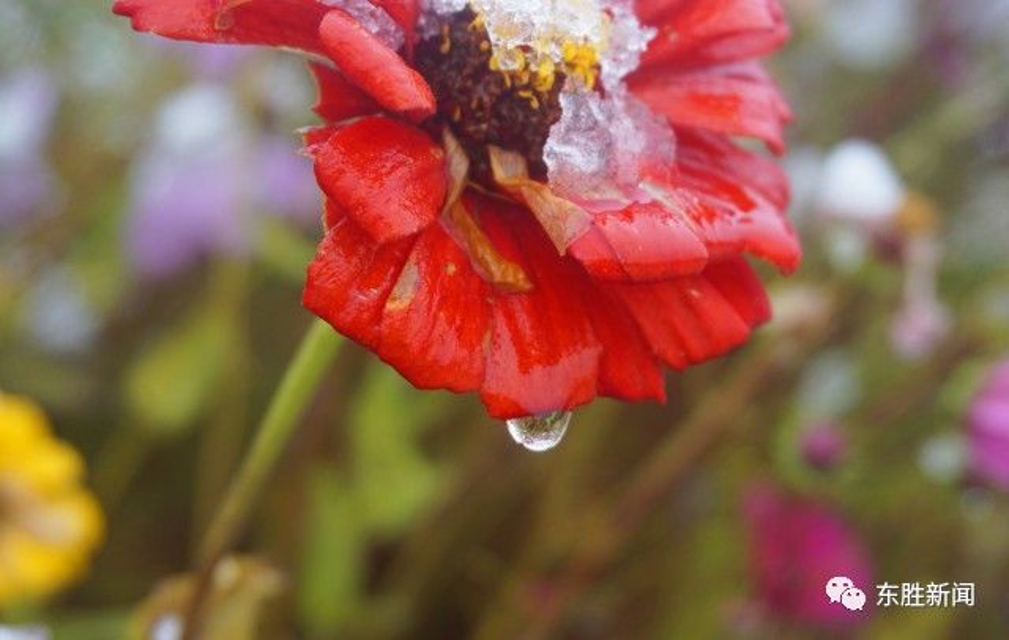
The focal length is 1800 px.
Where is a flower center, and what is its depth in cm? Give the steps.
Location: (497, 90)
Endpoints: (417, 51), (558, 119)
Span in pixels = sqrt((558 - 417)**2 + (119 - 51)**2) = 157 px
Actual span ~ 1.7 cm
Depth = focal length * actual span / span in pixels = 1800 * 1.7 / 157 = 19.5 cm
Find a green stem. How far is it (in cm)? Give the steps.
Location: (271, 437)
Endpoints: (205, 560), (328, 327)
Span in pixels = sqrt((328 - 205)**2 + (560 - 327)**2) = 263 px
Actual span ~ 2.8 cm
Depth = focal length * actual span / span in pixels = 1800 * 2.8 / 263 = 19.2 cm
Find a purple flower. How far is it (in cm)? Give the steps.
Location: (210, 183)
Endpoints: (128, 245), (278, 136)
Span in pixels = sqrt((278 - 128)**2 + (245 - 136)**2) = 185 px
Actual span ~ 3.6 cm
Depth = focal length * actual span / span in pixels = 1800 * 3.6 / 185 = 35.0 cm
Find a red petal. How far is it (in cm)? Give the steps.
Location: (536, 325)
Endpoints: (516, 208), (549, 410)
Span in pixels = sqrt((549 - 516)**2 + (410 - 208)**2) = 205 px
Actual span ~ 2.0 cm
Depth = focal length * actual span / span in pixels = 1800 * 2.0 / 205 = 17.6 cm
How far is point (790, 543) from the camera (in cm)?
30.7
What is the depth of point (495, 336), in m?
0.174
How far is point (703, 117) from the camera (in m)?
0.197
